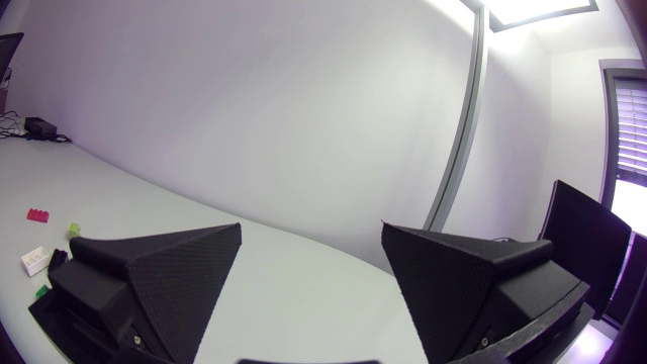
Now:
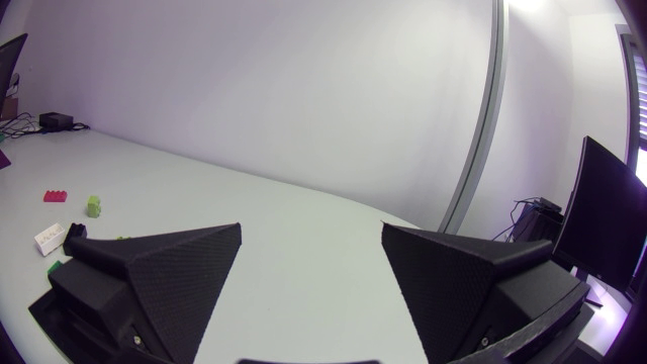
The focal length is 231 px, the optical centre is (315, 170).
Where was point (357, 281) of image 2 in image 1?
[317, 320]
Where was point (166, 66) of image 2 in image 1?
[149, 92]
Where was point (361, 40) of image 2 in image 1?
[338, 84]
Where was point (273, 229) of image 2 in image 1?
[241, 267]
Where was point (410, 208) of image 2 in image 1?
[377, 247]
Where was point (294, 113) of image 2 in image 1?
[268, 153]
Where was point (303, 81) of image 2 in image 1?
[278, 122]
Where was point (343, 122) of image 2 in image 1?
[314, 164]
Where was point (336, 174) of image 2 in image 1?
[305, 213]
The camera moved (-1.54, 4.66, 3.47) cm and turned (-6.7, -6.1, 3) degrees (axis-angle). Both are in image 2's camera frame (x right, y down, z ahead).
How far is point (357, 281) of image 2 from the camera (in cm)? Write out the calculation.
Same point in image 1: (317, 320)
Lens distortion: too large to triangulate
Depth by eye: about 37.5 cm
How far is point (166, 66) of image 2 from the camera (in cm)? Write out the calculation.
Same point in image 1: (149, 92)
Lens distortion: too large to triangulate
Depth by eye: about 66.5 cm
